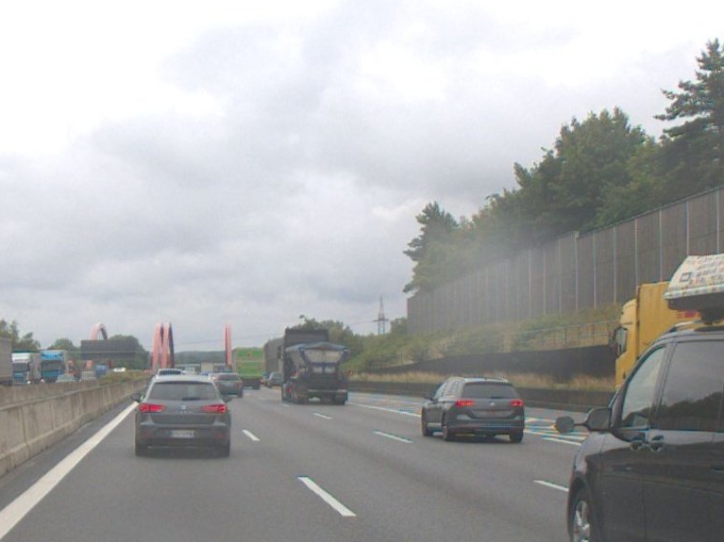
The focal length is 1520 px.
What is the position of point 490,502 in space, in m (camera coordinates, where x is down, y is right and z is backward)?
(2.68, 1.54, -18.55)

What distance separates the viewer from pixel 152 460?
81.9 ft

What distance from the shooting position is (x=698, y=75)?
269ft

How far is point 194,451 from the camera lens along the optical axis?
81.9ft

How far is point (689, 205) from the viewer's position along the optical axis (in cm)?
7435

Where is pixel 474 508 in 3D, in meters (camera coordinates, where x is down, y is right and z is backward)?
(2.62, 1.29, -17.66)

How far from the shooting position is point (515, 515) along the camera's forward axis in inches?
663

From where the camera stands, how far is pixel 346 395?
244ft

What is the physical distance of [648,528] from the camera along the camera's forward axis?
10.7m

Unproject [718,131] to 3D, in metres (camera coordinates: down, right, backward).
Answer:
(-6.82, 18.39, -81.99)

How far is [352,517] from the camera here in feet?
53.5

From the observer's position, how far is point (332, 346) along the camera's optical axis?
73.7 m
